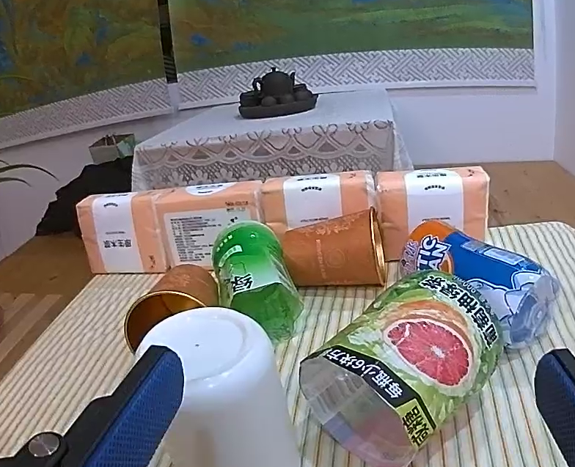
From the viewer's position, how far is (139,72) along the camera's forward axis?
5.945ft

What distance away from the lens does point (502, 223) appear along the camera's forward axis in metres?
1.227

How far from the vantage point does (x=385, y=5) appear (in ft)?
5.147

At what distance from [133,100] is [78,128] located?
0.348 metres

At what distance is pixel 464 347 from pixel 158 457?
202 mm

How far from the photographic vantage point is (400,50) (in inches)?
64.38

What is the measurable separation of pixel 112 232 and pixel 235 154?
27.91 inches

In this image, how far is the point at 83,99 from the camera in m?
1.899

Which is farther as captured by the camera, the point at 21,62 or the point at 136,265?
the point at 21,62

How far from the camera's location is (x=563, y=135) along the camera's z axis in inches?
61.30

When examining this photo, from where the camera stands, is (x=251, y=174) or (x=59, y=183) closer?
(x=251, y=174)

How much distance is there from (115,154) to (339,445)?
5.887 ft

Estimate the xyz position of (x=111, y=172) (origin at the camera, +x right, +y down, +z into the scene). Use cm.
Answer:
(-65.8, -21.8, 158.4)

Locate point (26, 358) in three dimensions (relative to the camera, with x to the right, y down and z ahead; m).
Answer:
(-0.255, 0.118, 0.373)

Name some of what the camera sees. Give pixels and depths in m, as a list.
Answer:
- blue Arctic Ocean bottle (495,280): 0.293 m
- grapefruit-label bottle (414,368): 0.210 m

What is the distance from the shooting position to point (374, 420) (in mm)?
216

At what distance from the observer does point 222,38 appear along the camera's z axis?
172.4 centimetres

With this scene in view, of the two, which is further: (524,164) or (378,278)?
(524,164)
